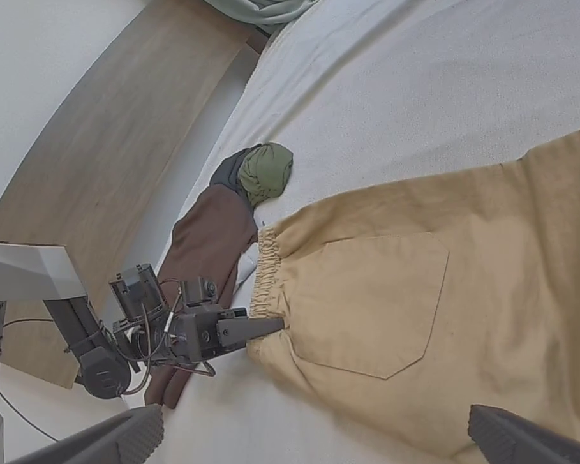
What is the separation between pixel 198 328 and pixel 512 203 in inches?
11.88

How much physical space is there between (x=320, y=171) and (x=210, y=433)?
396 mm

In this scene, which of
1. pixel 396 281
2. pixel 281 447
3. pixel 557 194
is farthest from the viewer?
pixel 281 447

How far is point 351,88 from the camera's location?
0.525 m

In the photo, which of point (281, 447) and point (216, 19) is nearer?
point (281, 447)

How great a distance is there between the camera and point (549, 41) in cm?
25.2

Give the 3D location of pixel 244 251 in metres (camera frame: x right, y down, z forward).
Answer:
(-0.071, 0.030, 0.510)

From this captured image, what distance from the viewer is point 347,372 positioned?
232 mm

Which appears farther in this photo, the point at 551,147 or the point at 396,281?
the point at 396,281

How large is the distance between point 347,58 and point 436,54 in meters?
0.242

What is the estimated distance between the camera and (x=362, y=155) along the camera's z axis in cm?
41.4

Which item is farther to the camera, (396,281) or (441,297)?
(396,281)

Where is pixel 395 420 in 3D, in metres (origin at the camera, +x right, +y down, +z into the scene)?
(0.067, 0.121, 0.186)

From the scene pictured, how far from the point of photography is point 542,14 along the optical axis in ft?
0.887

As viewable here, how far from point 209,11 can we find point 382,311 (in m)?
1.398

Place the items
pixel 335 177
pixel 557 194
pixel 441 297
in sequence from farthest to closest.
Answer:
pixel 335 177, pixel 441 297, pixel 557 194

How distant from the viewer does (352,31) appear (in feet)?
2.164

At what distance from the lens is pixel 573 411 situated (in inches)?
5.27

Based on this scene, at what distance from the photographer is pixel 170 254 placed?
0.637 metres

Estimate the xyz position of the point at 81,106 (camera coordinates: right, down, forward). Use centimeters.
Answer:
(-64.8, -39.0, 90.2)

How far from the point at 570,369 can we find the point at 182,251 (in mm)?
602

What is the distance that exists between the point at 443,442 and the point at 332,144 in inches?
16.38

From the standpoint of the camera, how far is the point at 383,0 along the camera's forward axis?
0.627m
